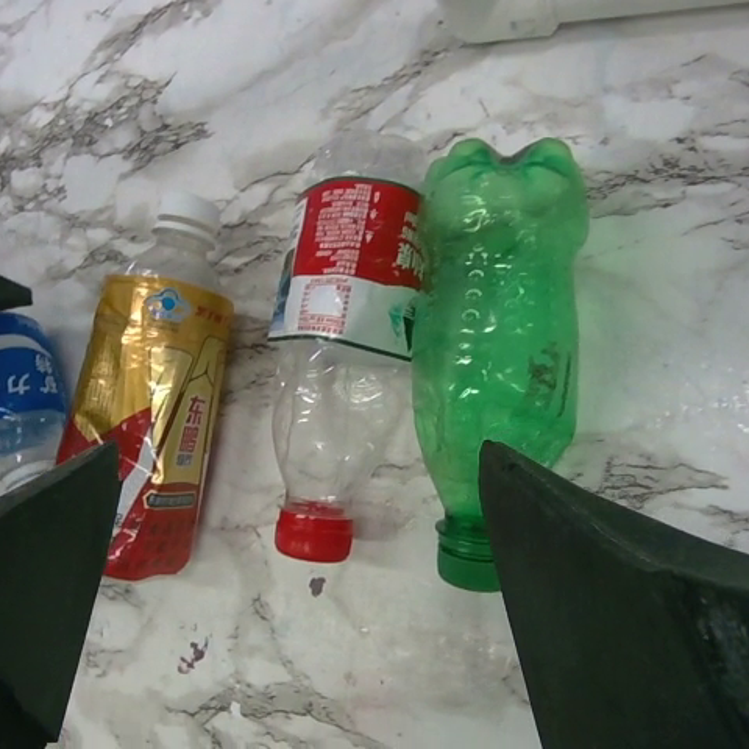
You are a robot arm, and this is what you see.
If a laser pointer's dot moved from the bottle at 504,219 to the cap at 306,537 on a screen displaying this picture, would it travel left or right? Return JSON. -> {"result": "left"}
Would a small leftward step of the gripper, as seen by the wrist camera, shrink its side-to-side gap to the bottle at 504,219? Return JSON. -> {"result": "no"}
